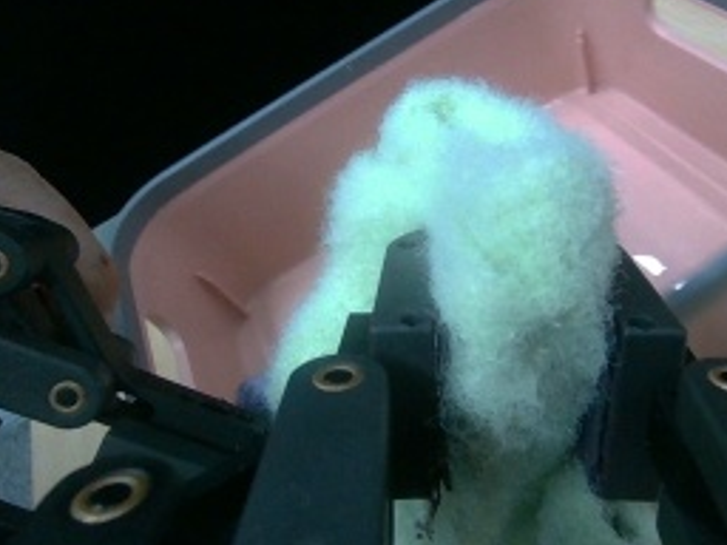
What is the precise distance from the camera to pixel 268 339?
32.5 centimetres

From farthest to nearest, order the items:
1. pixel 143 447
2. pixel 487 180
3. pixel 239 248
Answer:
pixel 239 248 → pixel 143 447 → pixel 487 180

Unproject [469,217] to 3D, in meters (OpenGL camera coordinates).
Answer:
(0.013, 0.007, -0.076)

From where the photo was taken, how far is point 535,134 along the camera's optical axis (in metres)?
0.078

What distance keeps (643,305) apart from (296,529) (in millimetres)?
51

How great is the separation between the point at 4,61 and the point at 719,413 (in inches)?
19.22

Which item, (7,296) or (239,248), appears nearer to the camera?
(7,296)

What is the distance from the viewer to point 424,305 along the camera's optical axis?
7.7 centimetres

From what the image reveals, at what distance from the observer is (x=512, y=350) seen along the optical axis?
74 mm

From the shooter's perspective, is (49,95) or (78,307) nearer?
(78,307)

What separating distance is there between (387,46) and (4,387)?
0.238 meters

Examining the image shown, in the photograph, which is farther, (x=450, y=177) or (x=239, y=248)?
(x=239, y=248)

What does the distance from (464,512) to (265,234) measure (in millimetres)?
257

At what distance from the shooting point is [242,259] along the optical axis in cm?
33.0

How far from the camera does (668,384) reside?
2.84 inches

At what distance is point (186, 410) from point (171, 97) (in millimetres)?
424

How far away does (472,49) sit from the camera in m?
0.303

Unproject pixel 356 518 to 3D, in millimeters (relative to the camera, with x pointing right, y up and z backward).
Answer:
(0, -19, -50)

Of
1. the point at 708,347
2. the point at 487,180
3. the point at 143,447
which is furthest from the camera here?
the point at 708,347

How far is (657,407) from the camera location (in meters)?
0.072

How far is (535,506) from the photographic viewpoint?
8.1 cm

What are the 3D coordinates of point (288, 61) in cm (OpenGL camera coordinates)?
(-5.8, 16.7, -49.2)

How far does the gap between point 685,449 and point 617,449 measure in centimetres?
1.2
